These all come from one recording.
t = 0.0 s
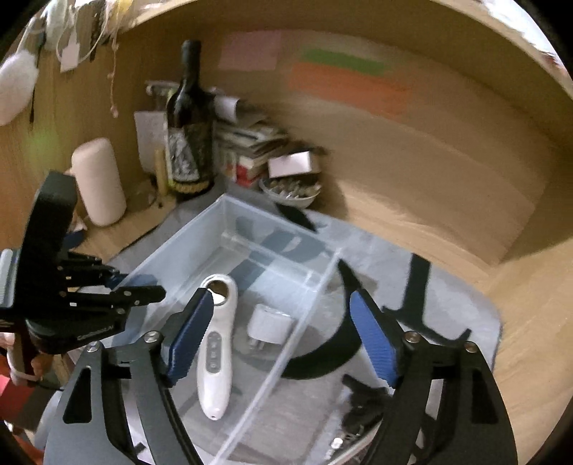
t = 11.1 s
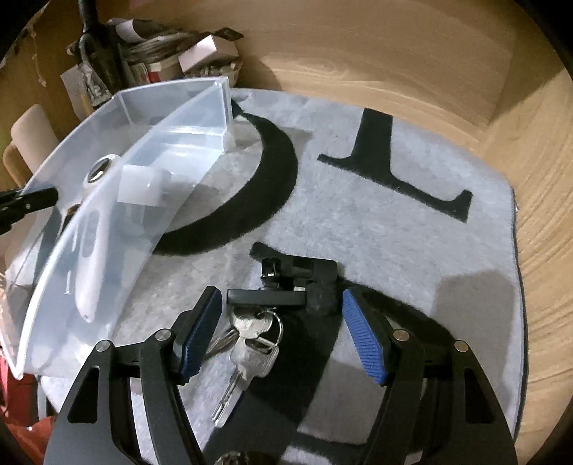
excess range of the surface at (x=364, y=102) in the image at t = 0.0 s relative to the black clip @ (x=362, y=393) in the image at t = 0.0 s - 11.4 cm
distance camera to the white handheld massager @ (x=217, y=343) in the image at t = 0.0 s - 18.7 cm
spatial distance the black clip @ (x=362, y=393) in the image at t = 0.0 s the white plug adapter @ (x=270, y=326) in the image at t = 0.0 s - 12.8 cm
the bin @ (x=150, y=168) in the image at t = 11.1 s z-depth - 11.7 cm
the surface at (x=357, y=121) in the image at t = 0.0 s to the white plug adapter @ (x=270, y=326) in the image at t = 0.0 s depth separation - 12.4 cm
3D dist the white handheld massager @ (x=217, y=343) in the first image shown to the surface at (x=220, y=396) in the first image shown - 5.3 cm
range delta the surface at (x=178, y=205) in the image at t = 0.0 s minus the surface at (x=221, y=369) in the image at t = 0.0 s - 16.7 cm
